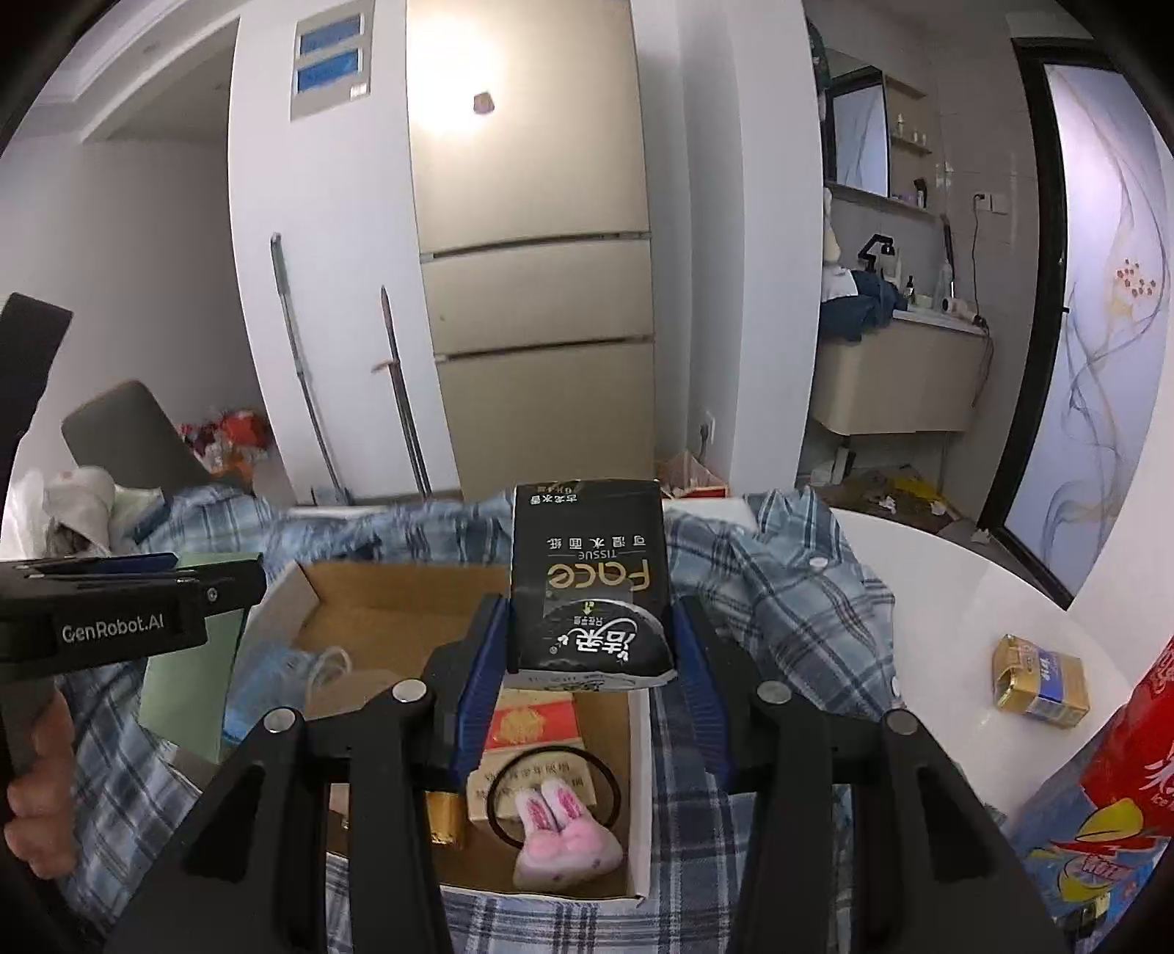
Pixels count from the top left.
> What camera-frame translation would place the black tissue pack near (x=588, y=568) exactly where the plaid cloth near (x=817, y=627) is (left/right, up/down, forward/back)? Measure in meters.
right by 0.119, down by 0.050, forward by 0.080
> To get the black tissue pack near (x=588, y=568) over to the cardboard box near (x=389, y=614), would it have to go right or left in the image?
left
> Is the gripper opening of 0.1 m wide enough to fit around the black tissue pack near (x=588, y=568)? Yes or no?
yes
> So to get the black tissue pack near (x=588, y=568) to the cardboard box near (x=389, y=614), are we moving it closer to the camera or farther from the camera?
farther
